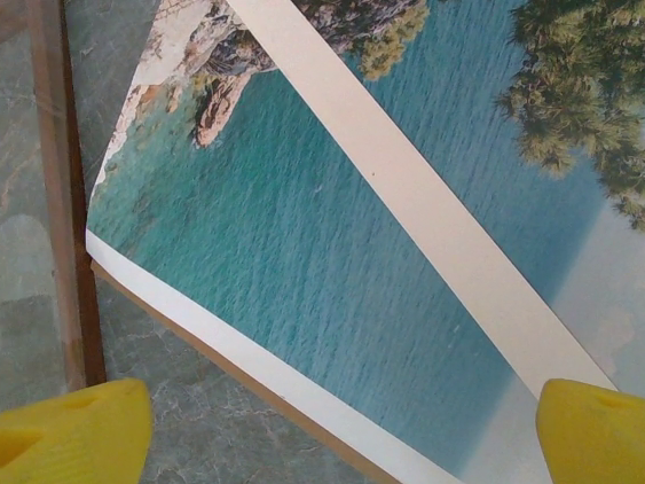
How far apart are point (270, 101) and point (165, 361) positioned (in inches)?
6.13

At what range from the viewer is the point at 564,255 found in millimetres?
161

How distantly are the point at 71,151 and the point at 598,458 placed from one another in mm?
316

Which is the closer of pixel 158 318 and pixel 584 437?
pixel 584 437

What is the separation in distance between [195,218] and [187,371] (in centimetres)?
8.4

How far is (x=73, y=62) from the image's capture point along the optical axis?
0.962 feet

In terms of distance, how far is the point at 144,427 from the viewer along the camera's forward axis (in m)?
0.095

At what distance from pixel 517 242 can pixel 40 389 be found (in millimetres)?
319

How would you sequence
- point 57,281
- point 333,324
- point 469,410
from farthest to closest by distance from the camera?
1. point 57,281
2. point 333,324
3. point 469,410

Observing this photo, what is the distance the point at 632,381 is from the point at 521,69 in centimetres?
12.0

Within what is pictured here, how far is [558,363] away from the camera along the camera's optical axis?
16.2 centimetres

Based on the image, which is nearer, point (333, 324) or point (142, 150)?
point (333, 324)

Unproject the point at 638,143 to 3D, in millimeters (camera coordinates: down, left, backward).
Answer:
(-34, -110, -149)

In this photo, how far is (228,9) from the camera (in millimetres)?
232

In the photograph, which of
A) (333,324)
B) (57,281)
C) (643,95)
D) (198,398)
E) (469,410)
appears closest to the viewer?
(643,95)

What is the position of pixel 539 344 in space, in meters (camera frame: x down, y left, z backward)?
(0.039, -0.082, -0.165)

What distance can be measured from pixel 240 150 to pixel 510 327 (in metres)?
0.151

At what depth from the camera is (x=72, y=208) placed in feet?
0.951

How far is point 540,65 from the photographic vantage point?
16.3 centimetres

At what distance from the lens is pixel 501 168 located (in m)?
0.170

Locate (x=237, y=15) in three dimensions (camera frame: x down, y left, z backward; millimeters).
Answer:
(-117, 44, -229)

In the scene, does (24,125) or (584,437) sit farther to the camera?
(24,125)

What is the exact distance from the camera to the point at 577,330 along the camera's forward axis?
15.9 cm
